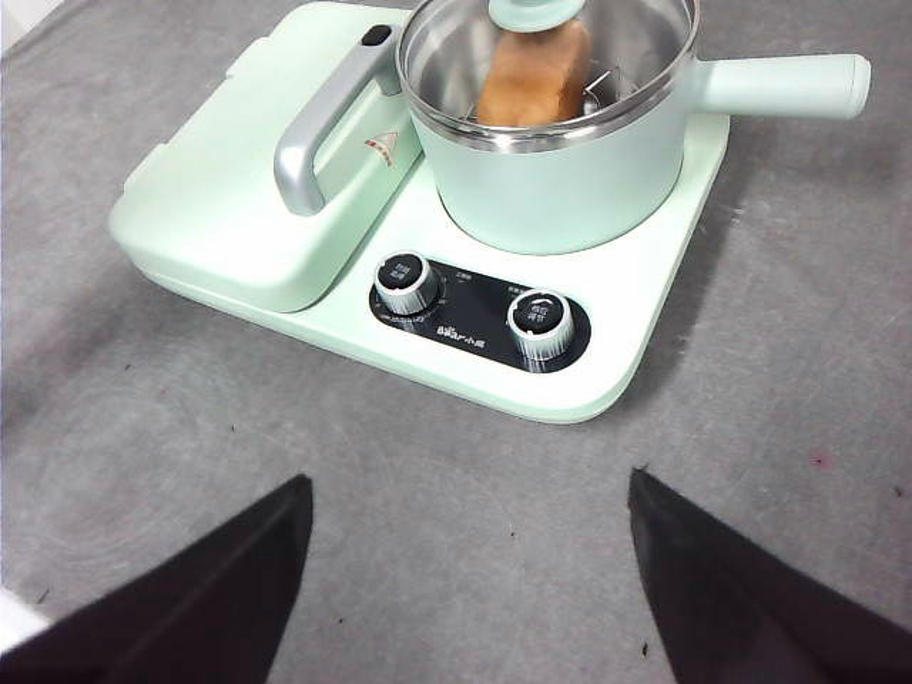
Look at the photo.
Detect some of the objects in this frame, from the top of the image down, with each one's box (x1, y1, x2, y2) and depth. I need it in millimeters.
- mint green pot: [396, 0, 871, 255]; 327 mm
- mint green electric cooker: [110, 0, 869, 423]; 393 mm
- brown bread: [476, 20, 591, 127]; 342 mm

